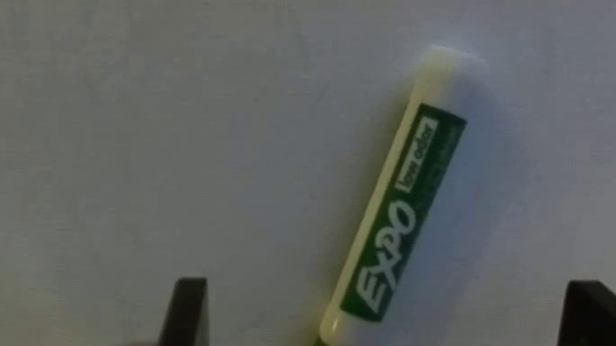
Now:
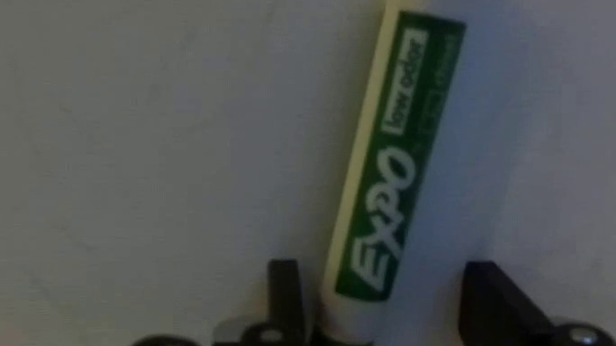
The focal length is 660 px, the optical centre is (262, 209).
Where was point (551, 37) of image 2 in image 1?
[527, 142]
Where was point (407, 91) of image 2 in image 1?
[417, 161]
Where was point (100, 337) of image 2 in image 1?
[145, 318]
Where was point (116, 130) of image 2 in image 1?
[194, 155]
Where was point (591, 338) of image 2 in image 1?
on the gripper
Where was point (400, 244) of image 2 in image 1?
[396, 277]
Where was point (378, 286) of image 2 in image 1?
[375, 308]
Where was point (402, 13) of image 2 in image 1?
[421, 105]
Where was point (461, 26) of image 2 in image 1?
[463, 122]
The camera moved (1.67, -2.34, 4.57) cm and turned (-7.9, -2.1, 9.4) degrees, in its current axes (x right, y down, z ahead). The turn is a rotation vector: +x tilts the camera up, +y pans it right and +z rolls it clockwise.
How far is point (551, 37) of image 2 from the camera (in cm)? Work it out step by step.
Match in image 1: (527, 142)
Lens distortion: small
Corrected for the turn = (527, 142) rotated by (7.9, 2.1, -9.4) degrees = (541, 0)
Disparity in y = 0 - 37 = -37 px
Pixels from centre = 0 - 209 = -209 px
Depth = (focal length × move down - pixels from centre × move ahead) / disparity = (660 × (-2.34) - (-209) × 4.57) / (-37) = (-1544.4 - (-955.13)) / (-37) = -589.27 / (-37) = 15.9 cm
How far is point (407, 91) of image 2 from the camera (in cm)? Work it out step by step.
Match in image 1: (417, 161)
Lens distortion: small
Corrected for the turn = (417, 161) rotated by (7.9, 2.1, -9.4) degrees = (429, 40)
Disparity in y = 40 - 91 = -51 px
Pixels from centre = 40 - 209 = -169 px
Depth = (focal length × move down - pixels from centre × move ahead) / disparity = (660 × (-2.34) - (-169) × 4.57) / (-51) = (-1544.4 - (-772.33)) / (-51) = -772.07 / (-51) = 15.1 cm
